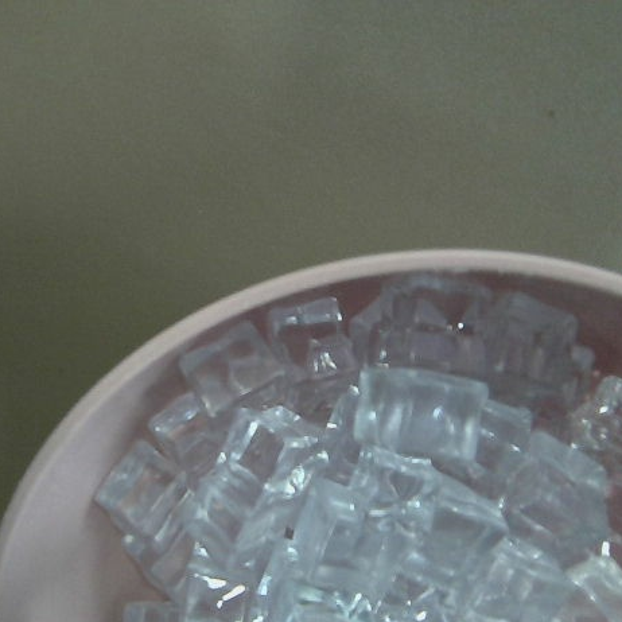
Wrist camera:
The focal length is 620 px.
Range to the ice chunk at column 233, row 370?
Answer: ~17.5 cm.
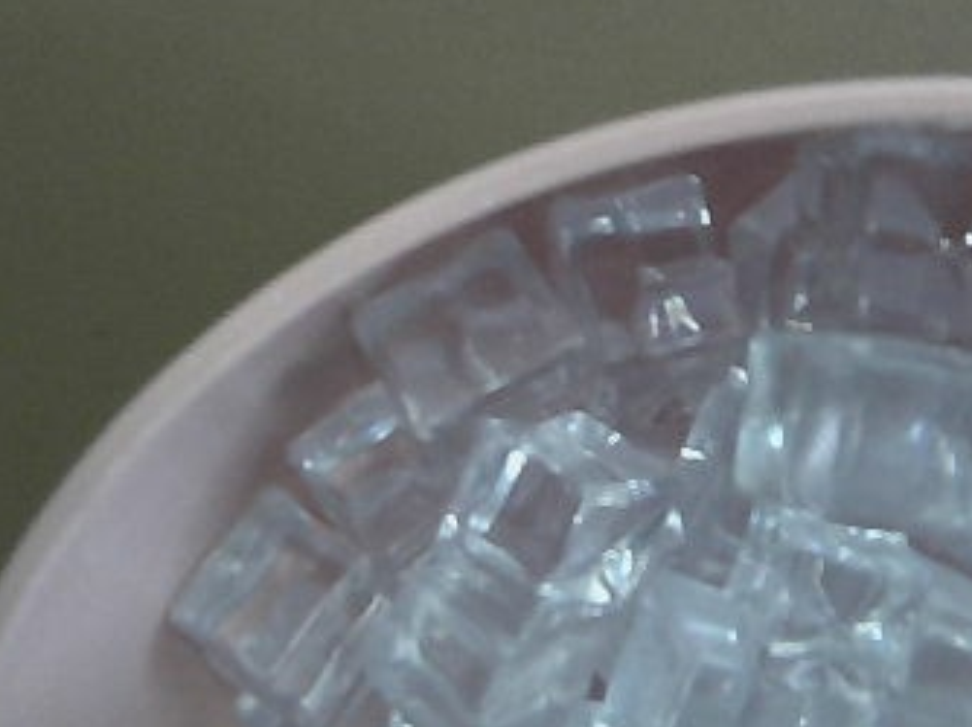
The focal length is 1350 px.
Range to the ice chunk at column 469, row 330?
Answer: ~17.2 cm.
